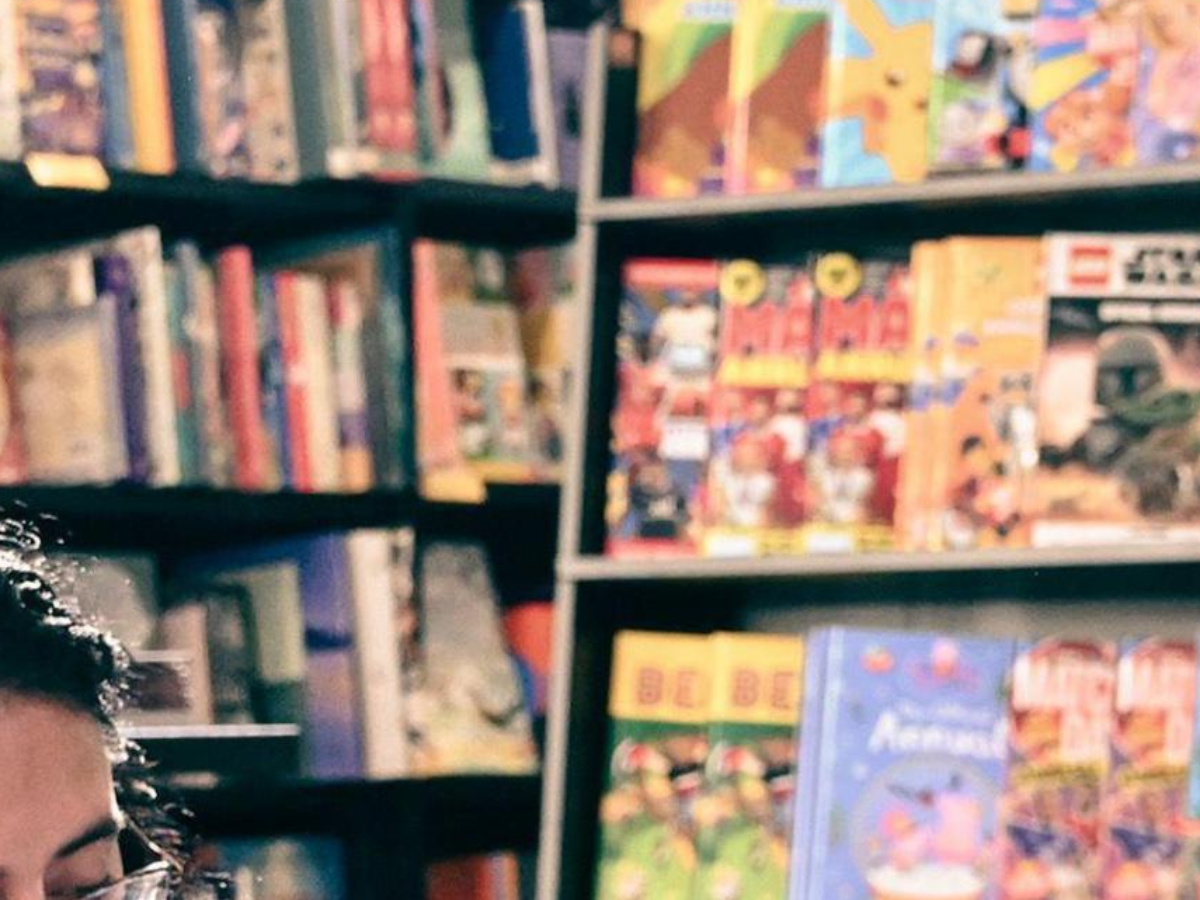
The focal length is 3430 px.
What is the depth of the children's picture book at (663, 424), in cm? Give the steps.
Edges: (673, 258), (652, 556)
True size ≈ 32.2 cm
Size in pixels = √((673 - 652)² + (556 - 258)²) = 299 px
Distance = focal length × true size / size in pixels = 3430 × 32.2 / 299 = 369.4 cm
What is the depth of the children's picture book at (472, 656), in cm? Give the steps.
Edges: (451, 540), (477, 773)
True size ≈ 31.9 cm
Size in pixels = √((477 - 451)² + (773 - 540)²) = 234 px
Distance = focal length × true size / size in pixels = 3430 × 31.9 / 234 = 467.6 cm
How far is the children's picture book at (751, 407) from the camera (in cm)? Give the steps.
Edges: (761, 264), (753, 555)
True size ≈ 31.0 cm
Size in pixels = √((761 - 753)² + (555 - 264)²) = 291 px
Distance = focal length × true size / size in pixels = 3430 × 31.0 / 291 = 365.4 cm
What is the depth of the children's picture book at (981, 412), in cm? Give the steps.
Edges: (981, 237), (965, 548)
True size ≈ 32.1 cm
Size in pixels = √((981 - 965)² + (548 - 237)²) = 311 px
Distance = focal length × true size / size in pixels = 3430 × 32.1 / 311 = 354.0 cm
